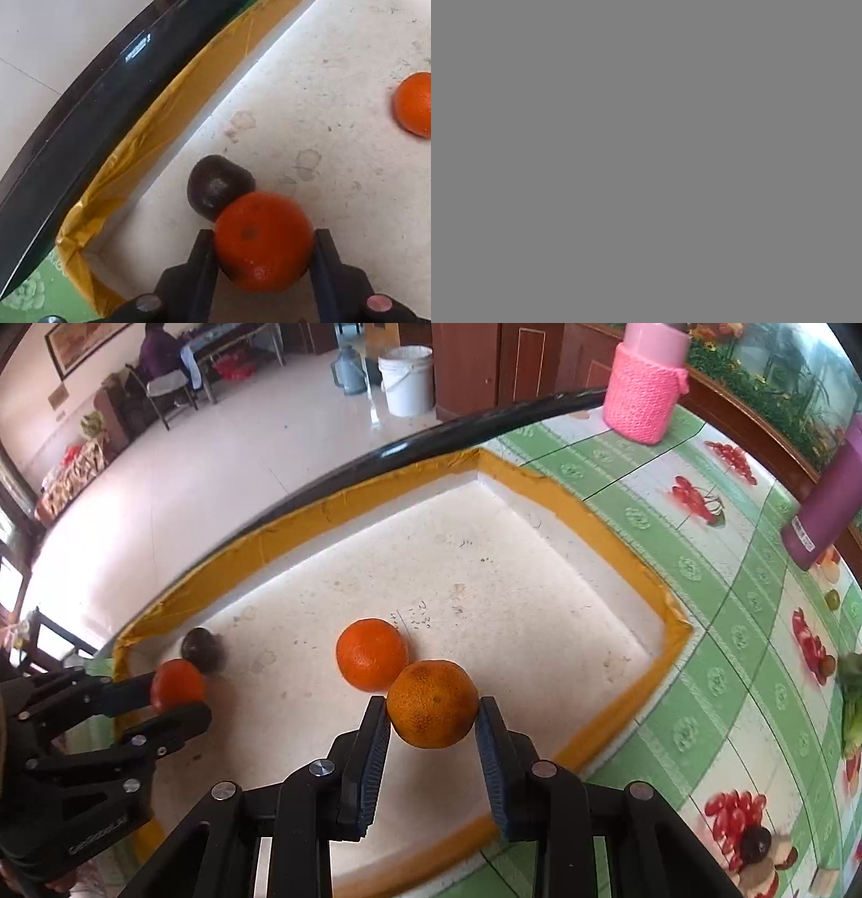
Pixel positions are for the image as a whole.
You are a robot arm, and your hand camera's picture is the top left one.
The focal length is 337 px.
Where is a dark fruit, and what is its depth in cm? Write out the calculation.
Location: (215, 184)
Opposite edges: (189, 204), (239, 165)
Span in pixels = √((239 − 189)² + (204 − 165)²) = 63 px
Physical span ≈ 2.5 cm
Distance from the camera = focal length × physical span / span in pixels = 337 × 2.5 / 63 = 13.4 cm
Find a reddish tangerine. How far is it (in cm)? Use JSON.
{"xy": [264, 241], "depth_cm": 10.3}
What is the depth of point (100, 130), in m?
0.15
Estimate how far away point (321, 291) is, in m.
0.09
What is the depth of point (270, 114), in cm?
16.6
